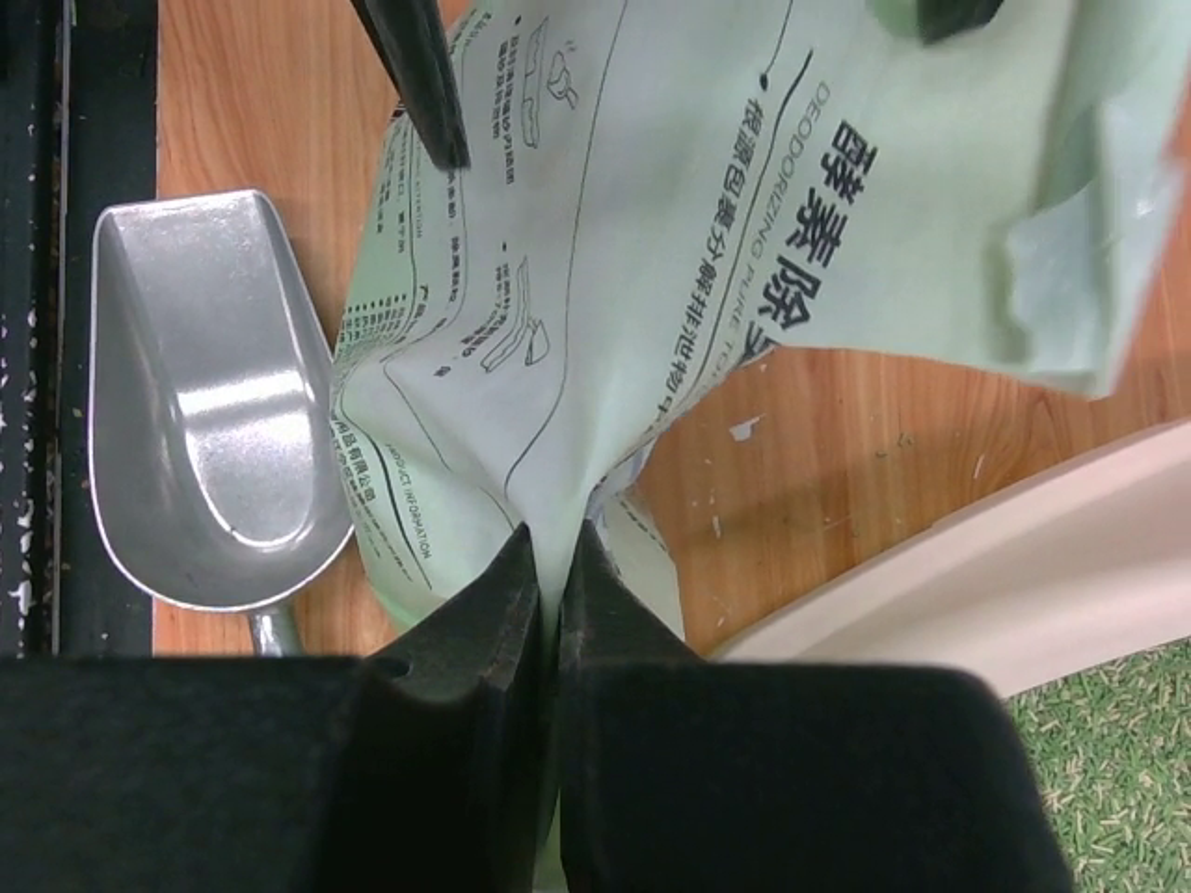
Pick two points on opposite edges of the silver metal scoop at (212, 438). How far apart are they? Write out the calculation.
True span ≈ 13.6 cm
Opposite edges: (184, 200), (233, 610)
Apparent span = sqrt((233 - 184)^2 + (610 - 200)^2) = 413 px
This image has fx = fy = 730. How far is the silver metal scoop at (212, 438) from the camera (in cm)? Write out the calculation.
Distance = focal length * true span / apparent span = 730 * 13.6 / 413 = 24.0 cm
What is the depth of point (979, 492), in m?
0.322
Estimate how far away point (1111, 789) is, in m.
0.305
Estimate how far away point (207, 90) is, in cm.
27.4
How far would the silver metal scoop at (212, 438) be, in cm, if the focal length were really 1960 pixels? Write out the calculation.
Distance = focal length * true span / apparent span = 1960 * 13.6 / 413 = 64.5 cm
